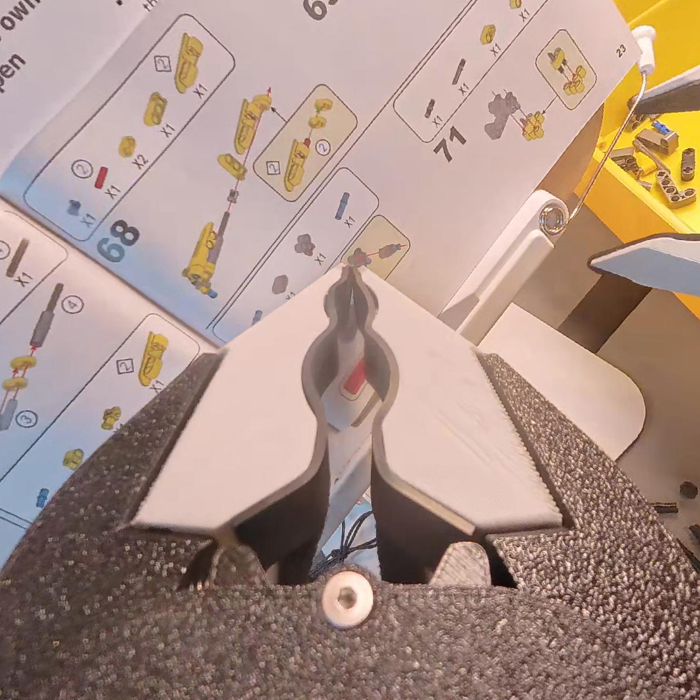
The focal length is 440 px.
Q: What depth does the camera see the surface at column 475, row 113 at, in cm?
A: 15.2 cm
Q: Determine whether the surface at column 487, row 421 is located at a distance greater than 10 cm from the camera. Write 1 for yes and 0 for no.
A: 0
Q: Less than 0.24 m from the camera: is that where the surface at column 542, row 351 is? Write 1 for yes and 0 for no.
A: 0
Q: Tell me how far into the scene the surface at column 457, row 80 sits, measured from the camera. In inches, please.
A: 5.8 in
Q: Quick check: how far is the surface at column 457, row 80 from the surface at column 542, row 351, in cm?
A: 20.6 cm
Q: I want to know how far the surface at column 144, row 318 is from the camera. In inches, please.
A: 5.2 in
